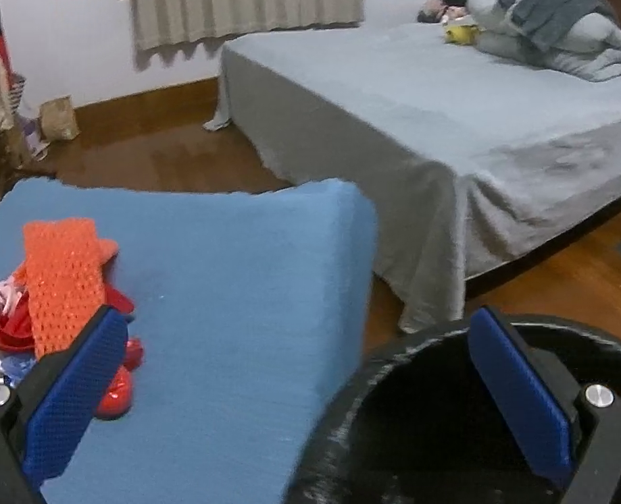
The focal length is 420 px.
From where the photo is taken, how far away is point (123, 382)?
0.922ft

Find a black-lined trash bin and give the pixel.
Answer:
[432, 495]

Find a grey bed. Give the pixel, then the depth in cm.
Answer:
[466, 117], 86.9 cm

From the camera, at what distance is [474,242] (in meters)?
0.85

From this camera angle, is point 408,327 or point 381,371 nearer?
point 381,371

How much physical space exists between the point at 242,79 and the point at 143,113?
906 mm

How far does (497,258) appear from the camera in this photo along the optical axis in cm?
92.5

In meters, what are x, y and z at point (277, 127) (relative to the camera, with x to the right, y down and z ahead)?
(-0.123, -0.463, 1.490)

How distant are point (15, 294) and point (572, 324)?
0.47m

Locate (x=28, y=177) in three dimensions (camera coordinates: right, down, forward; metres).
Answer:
(-1.363, -0.319, 1.644)

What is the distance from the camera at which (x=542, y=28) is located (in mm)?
1212

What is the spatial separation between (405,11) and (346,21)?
1.783ft

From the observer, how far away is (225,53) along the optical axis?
1.88m

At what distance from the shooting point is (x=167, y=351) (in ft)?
1.13

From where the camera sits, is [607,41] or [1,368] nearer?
[1,368]

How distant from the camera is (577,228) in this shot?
1.22m

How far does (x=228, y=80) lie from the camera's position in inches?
76.95

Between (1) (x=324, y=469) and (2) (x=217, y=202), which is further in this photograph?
(2) (x=217, y=202)

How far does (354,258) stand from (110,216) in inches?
13.02
